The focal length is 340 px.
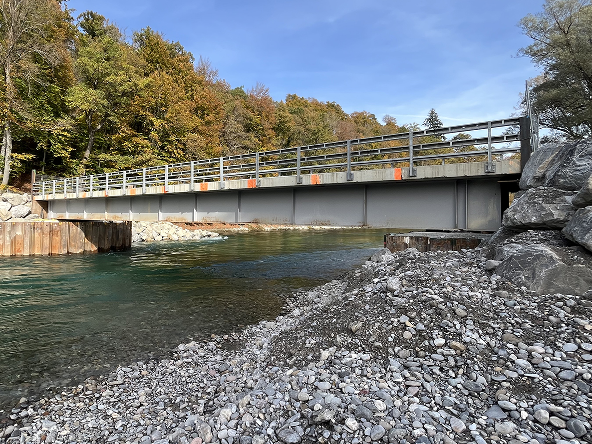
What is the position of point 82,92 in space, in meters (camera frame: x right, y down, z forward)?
(-19.96, -12.13, 27.89)

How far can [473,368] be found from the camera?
14.7 feet

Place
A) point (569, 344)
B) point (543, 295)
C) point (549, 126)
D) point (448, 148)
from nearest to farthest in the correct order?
1. point (569, 344)
2. point (543, 295)
3. point (448, 148)
4. point (549, 126)

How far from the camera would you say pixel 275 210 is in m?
13.0

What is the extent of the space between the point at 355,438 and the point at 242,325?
5.18 meters

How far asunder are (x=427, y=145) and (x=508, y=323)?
242 inches

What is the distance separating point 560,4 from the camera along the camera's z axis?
1120 inches

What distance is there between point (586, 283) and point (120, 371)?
7542mm

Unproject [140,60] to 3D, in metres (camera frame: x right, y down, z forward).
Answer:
(-17.60, -18.16, 34.59)

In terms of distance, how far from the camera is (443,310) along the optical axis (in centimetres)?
568

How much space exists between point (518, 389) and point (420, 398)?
0.99m

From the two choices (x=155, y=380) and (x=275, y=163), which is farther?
(x=275, y=163)

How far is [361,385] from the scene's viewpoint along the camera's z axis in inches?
169

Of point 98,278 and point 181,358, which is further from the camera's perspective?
point 98,278

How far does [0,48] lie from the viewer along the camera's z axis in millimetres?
24262

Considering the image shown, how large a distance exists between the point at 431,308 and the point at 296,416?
297 cm

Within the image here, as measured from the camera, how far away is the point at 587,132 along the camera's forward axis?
3092 cm

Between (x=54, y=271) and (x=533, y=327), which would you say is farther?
(x=54, y=271)

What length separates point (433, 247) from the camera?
11303 mm

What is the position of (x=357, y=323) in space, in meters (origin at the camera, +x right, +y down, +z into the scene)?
(0.92, 1.64, 5.82)

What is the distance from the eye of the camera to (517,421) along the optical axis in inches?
145

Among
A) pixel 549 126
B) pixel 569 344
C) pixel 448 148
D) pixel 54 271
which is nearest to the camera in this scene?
pixel 569 344

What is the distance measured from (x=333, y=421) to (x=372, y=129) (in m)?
81.4
